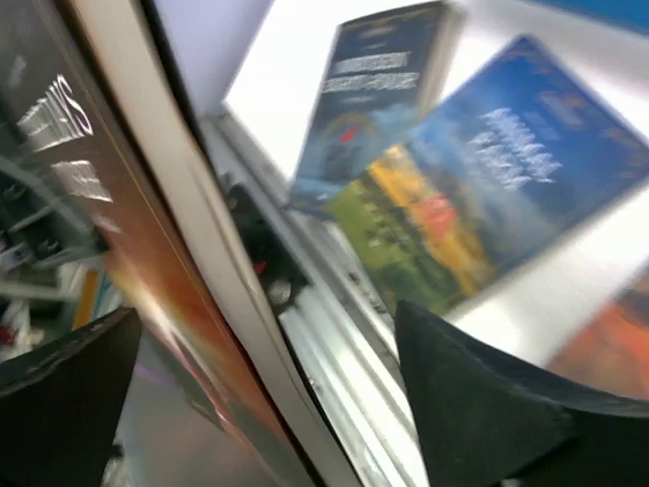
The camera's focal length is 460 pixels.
1. To measure how far the book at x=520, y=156 is from the gripper, holding the tape's zero end at the gripper, which way would the tape run as seen from the camera, right or left?
right
2. Turn this photo upside down. Is the gripper then to the right or left of the book?
right
